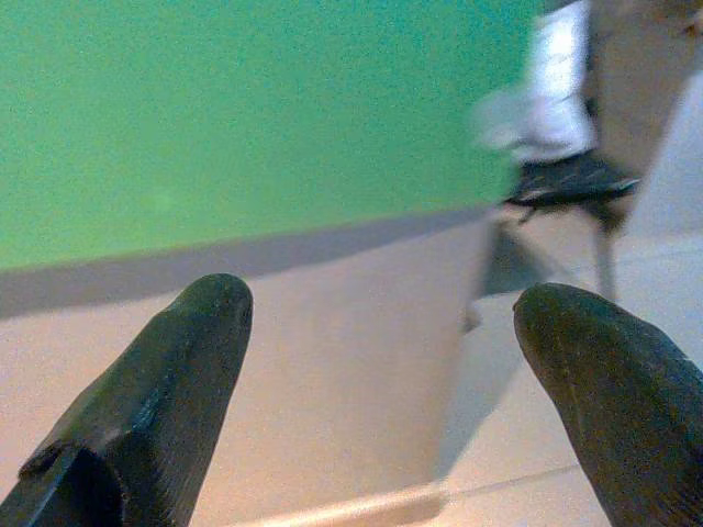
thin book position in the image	No thin book in this image
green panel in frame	YES
